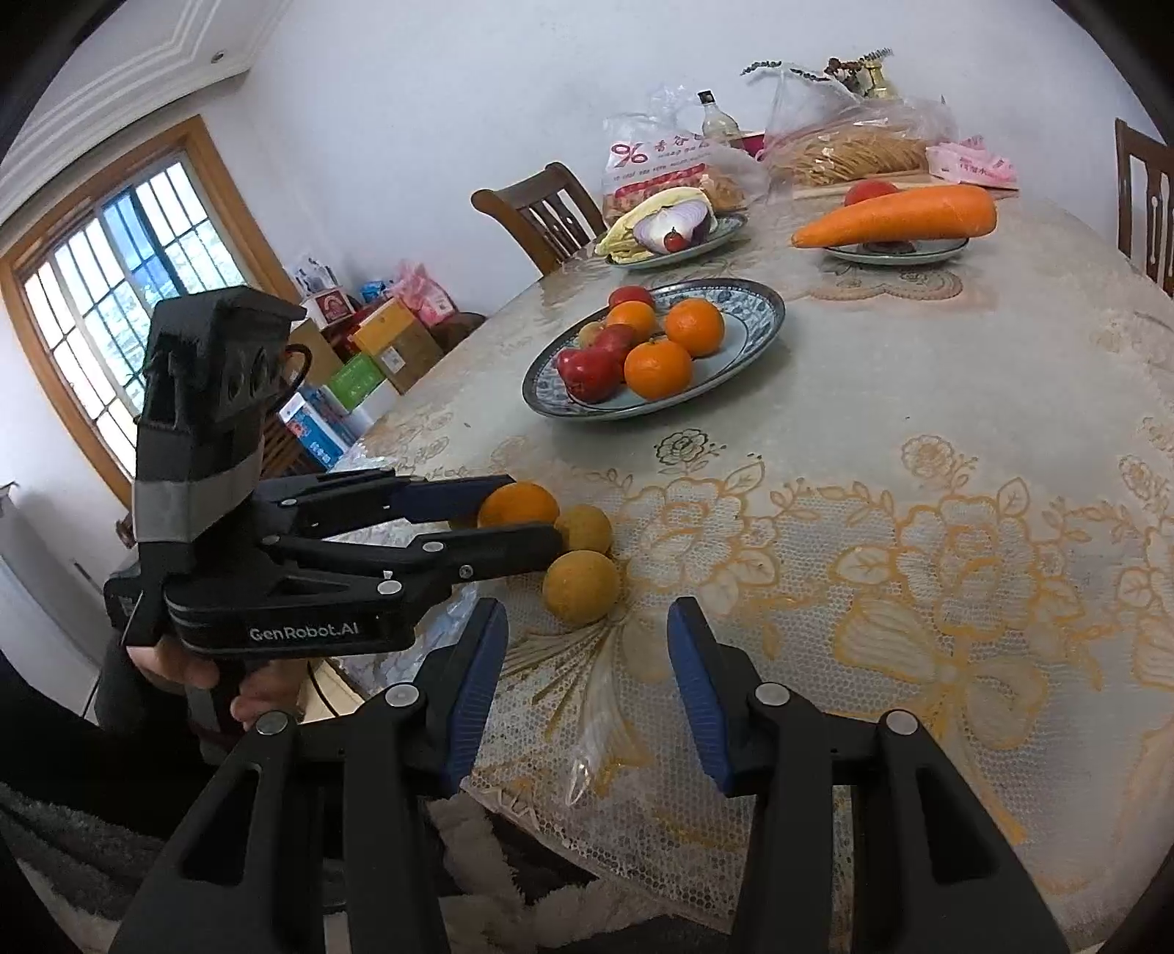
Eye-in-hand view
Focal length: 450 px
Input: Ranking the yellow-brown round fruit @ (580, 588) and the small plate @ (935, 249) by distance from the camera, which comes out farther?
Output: The small plate.
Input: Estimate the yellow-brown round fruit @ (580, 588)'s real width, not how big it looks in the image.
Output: Approx. 25 mm.
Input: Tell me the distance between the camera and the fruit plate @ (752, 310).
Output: Approx. 264 mm.
